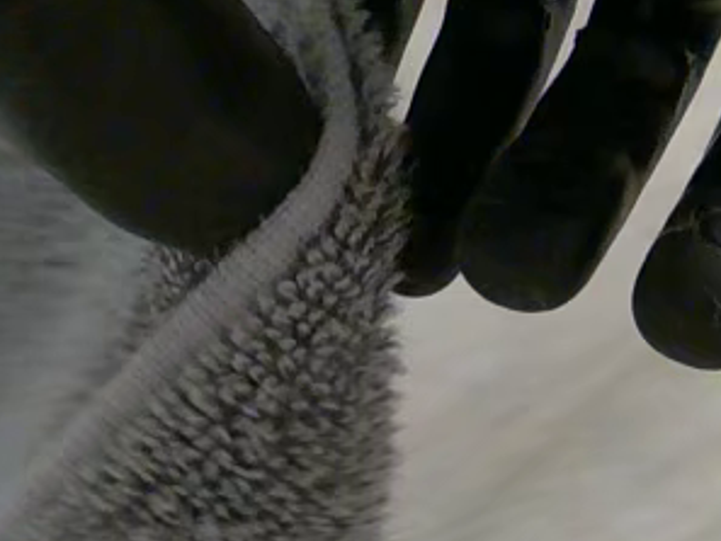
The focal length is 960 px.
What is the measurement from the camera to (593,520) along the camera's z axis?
558 millimetres

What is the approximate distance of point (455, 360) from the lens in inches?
24.90

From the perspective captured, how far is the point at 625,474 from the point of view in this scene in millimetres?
562

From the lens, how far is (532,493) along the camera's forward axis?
57.8 centimetres

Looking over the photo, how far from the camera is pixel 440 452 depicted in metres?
0.612

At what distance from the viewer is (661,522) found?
21.37 inches

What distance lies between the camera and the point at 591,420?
0.582 metres

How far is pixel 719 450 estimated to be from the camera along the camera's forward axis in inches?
21.50

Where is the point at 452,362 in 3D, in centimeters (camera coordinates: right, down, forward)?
(6.1, 6.2, 63.2)

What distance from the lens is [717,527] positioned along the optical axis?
53.0 centimetres
